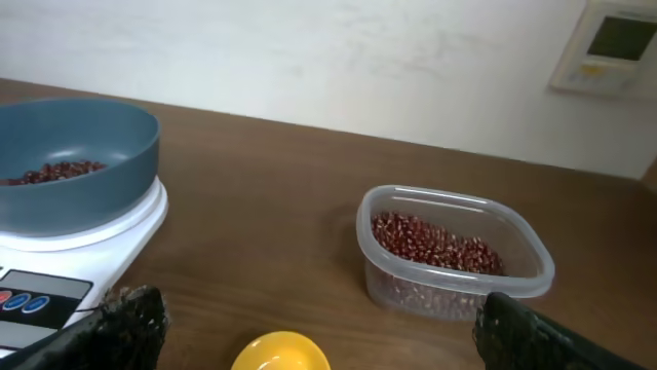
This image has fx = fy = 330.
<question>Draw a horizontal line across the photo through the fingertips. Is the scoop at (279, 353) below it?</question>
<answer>Yes.</answer>
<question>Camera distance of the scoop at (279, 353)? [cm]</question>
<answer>22.3 cm.</answer>
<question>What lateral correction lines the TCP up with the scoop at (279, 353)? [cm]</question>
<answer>Left by 3.1 cm.</answer>
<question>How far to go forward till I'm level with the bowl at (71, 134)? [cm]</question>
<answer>26.9 cm.</answer>
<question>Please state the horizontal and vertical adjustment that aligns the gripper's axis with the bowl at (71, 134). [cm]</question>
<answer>Left by 27.4 cm, down by 2.6 cm.</answer>
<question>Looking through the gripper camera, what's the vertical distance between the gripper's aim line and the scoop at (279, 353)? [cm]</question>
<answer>Down by 12.4 cm.</answer>
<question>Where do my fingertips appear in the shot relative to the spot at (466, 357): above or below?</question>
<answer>Above.</answer>
